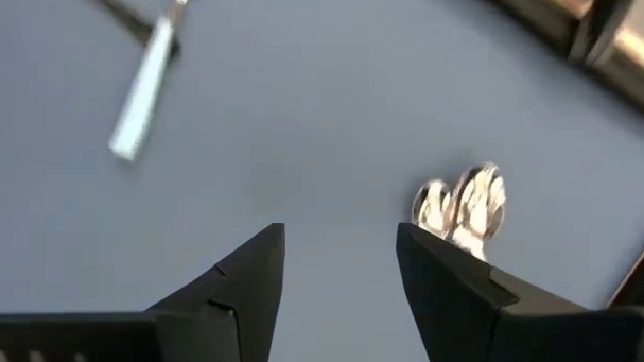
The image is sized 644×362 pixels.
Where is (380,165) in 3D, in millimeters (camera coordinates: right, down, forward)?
(40, -11, 237)

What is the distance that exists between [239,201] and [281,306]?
0.08m

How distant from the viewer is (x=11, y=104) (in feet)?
0.74

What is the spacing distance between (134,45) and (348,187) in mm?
171

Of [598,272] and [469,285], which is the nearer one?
[469,285]

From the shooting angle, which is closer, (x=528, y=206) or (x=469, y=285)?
(x=469, y=285)

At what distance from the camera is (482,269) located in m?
0.08

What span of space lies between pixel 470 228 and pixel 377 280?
2.86 inches

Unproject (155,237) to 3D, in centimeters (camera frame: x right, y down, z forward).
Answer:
(-11.3, 3.8, 23.1)

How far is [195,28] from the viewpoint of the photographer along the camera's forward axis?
229 mm

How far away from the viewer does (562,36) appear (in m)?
0.23

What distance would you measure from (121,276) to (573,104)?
1.095 feet

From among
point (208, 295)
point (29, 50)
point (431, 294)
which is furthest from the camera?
point (29, 50)

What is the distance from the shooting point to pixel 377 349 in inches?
9.51

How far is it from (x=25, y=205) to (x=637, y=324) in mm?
300

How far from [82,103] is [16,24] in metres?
0.07

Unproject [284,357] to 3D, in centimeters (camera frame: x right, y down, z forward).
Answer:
(-2.6, 12.3, 23.9)

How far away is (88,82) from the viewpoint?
0.23m

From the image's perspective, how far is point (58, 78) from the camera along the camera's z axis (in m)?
0.23

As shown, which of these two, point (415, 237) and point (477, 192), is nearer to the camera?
point (415, 237)

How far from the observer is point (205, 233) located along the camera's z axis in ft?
0.76

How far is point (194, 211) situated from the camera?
0.23 meters

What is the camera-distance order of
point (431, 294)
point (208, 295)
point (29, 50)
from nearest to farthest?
point (208, 295), point (431, 294), point (29, 50)
